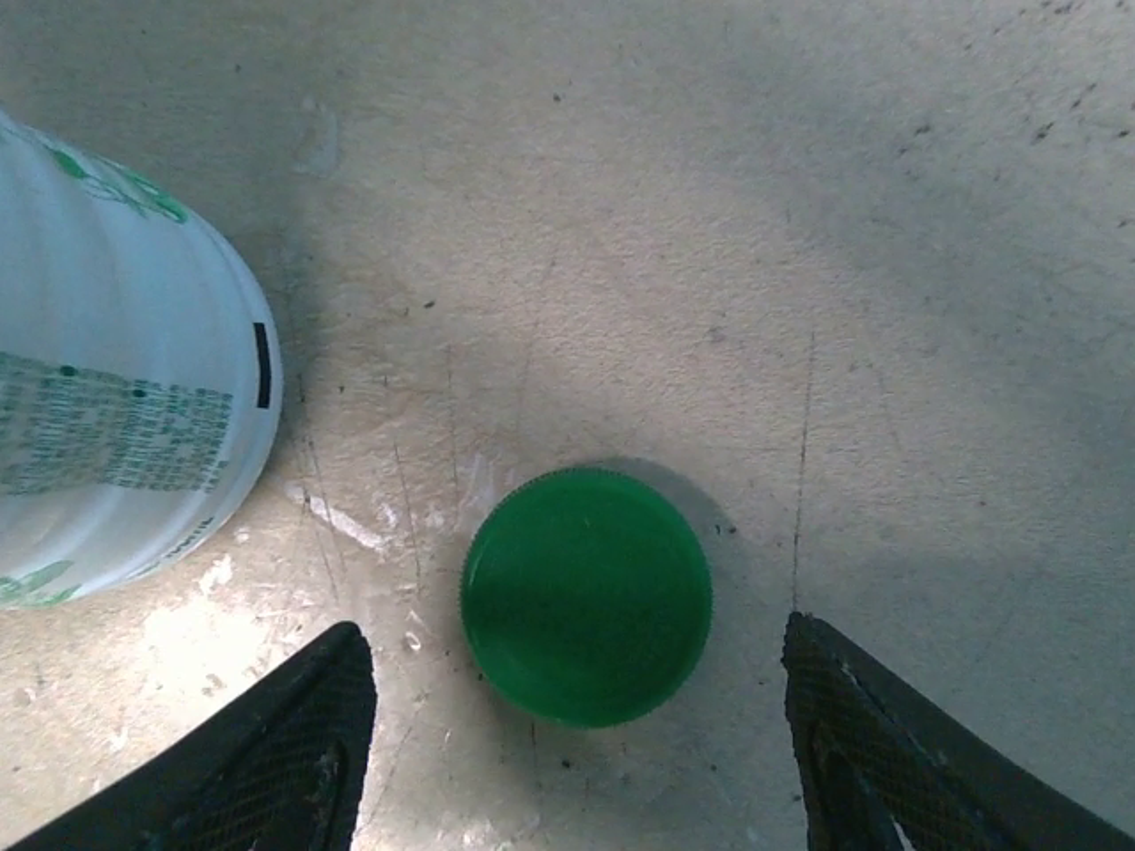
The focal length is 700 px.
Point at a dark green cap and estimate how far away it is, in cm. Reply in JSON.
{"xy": [587, 594], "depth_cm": 11.0}
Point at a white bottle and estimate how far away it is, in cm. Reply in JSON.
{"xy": [125, 390], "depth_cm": 8.0}
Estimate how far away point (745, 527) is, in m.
0.12
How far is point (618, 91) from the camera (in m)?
0.12
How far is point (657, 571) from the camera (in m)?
0.11
